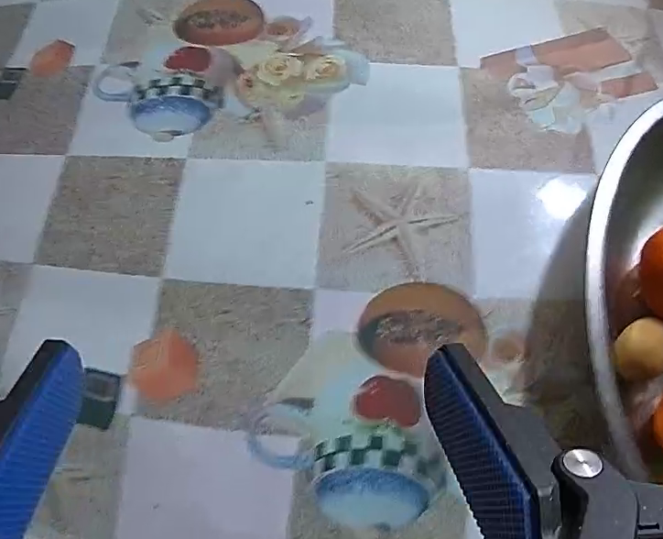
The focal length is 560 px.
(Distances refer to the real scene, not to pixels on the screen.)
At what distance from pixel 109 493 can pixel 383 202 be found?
172mm

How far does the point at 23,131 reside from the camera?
27.2 centimetres

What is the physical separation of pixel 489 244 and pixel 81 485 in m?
0.20

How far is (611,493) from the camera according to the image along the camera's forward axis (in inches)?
2.92

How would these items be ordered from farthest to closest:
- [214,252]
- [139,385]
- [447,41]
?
[447,41], [214,252], [139,385]

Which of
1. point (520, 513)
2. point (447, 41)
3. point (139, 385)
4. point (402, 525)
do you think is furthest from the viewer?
point (447, 41)

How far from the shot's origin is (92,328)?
0.756ft

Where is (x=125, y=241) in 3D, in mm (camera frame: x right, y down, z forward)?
(-94, -12, 246)

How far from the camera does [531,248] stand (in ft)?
0.79

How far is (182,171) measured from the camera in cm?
26.0

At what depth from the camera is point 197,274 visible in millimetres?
240

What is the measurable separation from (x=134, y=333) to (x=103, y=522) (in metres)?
0.08

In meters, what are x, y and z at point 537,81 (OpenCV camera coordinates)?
(0.112, -0.095, 0.274)

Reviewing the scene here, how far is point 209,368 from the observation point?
0.22 metres

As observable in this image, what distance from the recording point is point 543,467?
0.08 m

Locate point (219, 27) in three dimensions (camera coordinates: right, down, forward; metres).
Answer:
(-0.062, -0.137, 0.294)

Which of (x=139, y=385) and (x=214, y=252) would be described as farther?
(x=214, y=252)

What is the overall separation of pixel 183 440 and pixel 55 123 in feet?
0.61

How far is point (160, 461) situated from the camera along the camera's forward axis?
20.8 cm

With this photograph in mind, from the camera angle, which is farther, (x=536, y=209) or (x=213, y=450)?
(x=536, y=209)

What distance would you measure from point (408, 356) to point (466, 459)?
12.5 centimetres

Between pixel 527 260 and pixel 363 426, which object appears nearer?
pixel 363 426

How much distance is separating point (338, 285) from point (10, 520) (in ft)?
0.58
